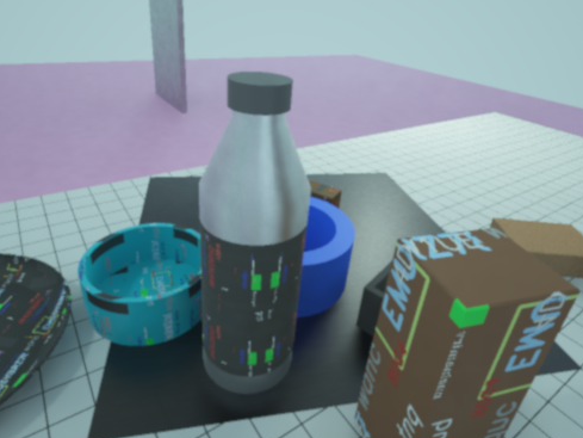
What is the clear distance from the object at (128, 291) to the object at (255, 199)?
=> 1.5 centimetres.
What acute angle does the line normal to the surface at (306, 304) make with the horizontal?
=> 0 degrees.
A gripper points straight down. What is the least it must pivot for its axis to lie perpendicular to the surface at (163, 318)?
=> 88 degrees.
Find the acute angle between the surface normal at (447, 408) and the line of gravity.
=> 90 degrees.
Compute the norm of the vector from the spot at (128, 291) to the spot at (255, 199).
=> 17.0 centimetres.
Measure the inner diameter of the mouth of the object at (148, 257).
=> 8.1 centimetres.
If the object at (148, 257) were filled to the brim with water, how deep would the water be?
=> 3.2 centimetres.
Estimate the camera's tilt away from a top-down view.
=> 59 degrees.
